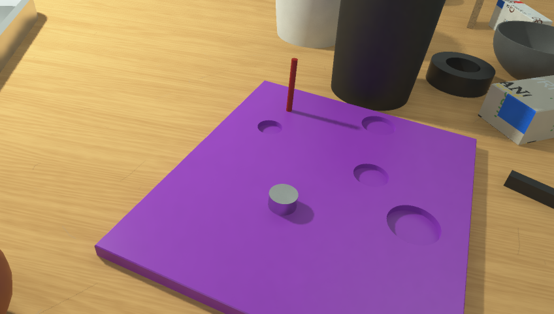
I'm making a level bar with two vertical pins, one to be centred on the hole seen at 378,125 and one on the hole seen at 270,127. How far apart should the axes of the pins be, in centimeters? 8.5
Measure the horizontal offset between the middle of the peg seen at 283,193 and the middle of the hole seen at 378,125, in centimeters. 12.0
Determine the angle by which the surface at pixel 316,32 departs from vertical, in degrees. 7
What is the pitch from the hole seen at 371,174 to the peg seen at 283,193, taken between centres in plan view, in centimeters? 6.7
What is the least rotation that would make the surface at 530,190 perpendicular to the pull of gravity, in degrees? 90
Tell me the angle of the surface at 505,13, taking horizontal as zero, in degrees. 90
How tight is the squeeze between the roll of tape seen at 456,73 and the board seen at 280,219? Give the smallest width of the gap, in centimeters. 8.0
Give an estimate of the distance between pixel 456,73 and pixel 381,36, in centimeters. 11.1
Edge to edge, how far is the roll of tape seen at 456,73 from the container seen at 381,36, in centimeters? 3.0
